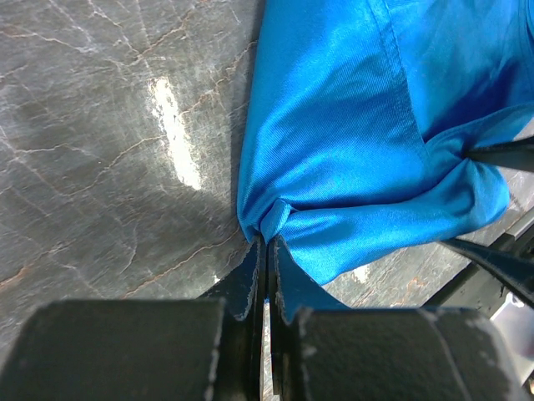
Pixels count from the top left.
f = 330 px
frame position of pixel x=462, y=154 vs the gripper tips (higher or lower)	Higher.
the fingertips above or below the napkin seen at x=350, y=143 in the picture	Below.
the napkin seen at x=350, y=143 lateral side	Right.
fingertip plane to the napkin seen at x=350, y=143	5 centimetres.
